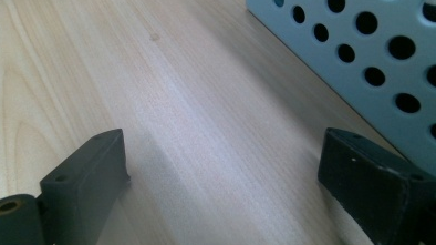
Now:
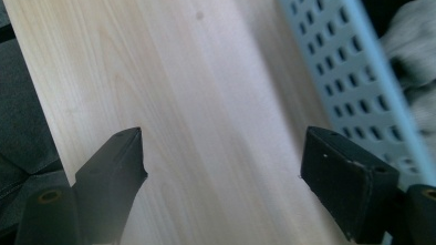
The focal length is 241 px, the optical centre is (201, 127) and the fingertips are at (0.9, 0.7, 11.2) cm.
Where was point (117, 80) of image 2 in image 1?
[21, 128]
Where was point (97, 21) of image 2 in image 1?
[5, 57]
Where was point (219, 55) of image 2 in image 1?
[187, 74]
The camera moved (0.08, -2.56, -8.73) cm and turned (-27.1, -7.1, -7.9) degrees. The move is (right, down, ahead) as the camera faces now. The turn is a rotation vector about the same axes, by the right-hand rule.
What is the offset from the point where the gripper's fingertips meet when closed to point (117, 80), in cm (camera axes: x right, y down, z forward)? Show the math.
Same point in image 1: (21, 128)
Lens distortion: small
With the camera's turn undone = (21, 128) rotated by (27.1, 7.1, 7.9) degrees = (53, -15)
Parallax in y = -15 - 80 = -95 px
Pixels from centre = -15 - 127 = -142 px
Depth = (focal length × move down - pixels from centre × move ahead) / parallax = (241 × (-2.56) - (-142) × (-8.73)) / (-95) = (-616.96 - 1239.66) / (-95) = -1856.62 / (-95) = 19.5 cm
Right of the camera = (x - centre x) × depth / focal length = (117 - 201) × 19.5 / 241 = -6.8 cm
Down from the camera = (y - centre y) × depth / focal length = (80 - 127) × 19.5 / 241 = -3.8 cm
From the fingertips = (right, down, depth) - fingertips = (-6.8, -3.8, 19.5) - (0.9, 0.7, 11.2) = (-7.7, -4.5, 8.3) cm
Would the fingertips close on that exact spot? no
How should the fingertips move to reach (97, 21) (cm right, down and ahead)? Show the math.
Same point in image 1: (5, 57)
Lens distortion: small
With the camera's turn undone = (5, 57) rotated by (27.1, 7.1, 7.9) degrees = (19, -117)
Parallax in y = -117 - 21 = -138 px
Pixels from centre = -117 - 127 = -244 px
Depth = (focal length × move down - pixels from centre × move ahead) / parallax = (241 × (-2.56) - (-244) × (-8.73)) / (-138) = (-616.96 - 2130.12) / (-138) = -2747.08 / (-138) = 19.9 cm
Right of the camera = (x - centre x) × depth / focal length = (97 - 201) × 19.9 / 241 = -8.6 cm
Down from the camera = (y - centre y) × depth / focal length = (21 - 127) × 19.9 / 241 = -8.8 cm
From the fingertips = (right, down, depth) - fingertips = (-8.6, -8.8, 19.9) - (0.9, 0.7, 11.2) = (-9.5, -9.5, 8.7) cm
Would the fingertips close on that exact spot? no
